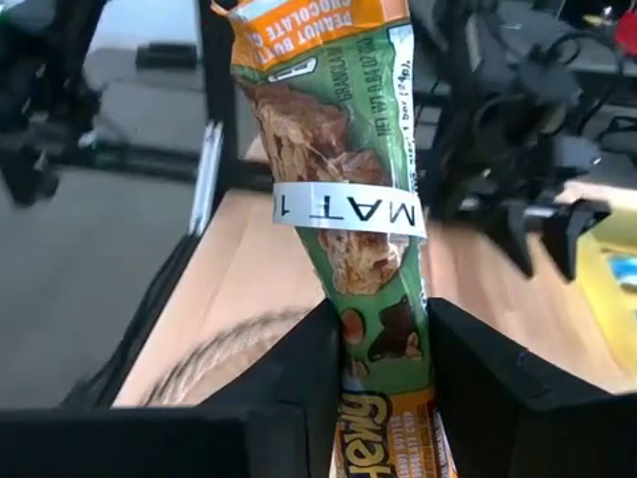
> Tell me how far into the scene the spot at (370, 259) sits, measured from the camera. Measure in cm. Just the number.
8.5
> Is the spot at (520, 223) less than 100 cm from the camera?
yes
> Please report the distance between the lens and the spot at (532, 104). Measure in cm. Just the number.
43.1
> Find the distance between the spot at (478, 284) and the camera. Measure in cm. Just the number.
57.8
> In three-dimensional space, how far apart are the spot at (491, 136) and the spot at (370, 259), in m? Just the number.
0.449
